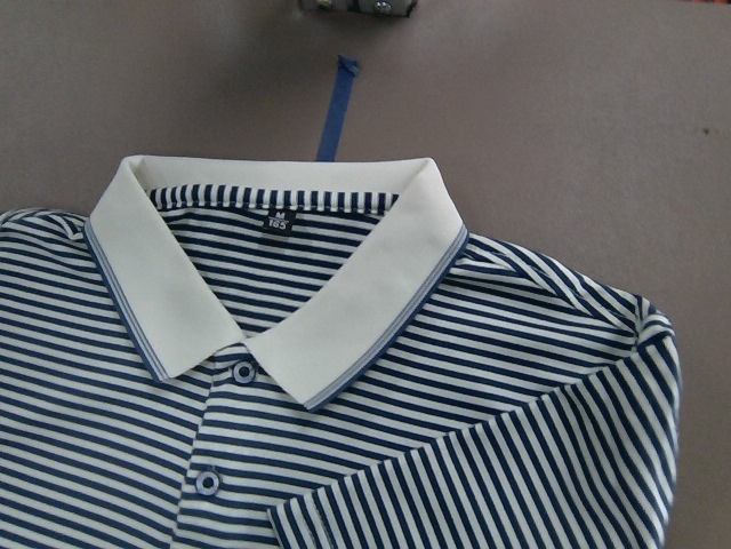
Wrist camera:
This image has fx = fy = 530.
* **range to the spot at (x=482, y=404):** 9.2 inches
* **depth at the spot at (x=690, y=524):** 8.6 inches
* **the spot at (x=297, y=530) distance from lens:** 8.9 inches
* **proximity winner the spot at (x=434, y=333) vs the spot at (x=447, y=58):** the spot at (x=434, y=333)
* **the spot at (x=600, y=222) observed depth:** 10.1 inches
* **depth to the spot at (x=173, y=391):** 9.8 inches
